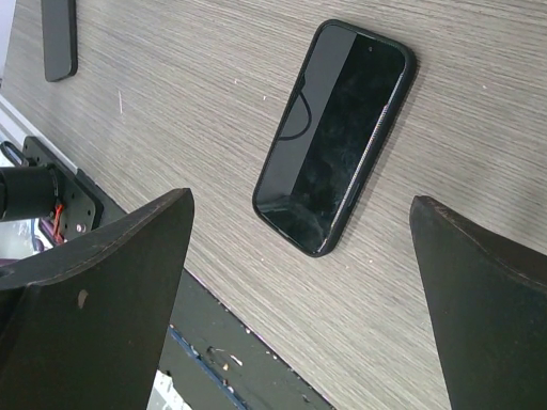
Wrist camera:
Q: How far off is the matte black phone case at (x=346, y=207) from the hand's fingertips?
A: 124 mm
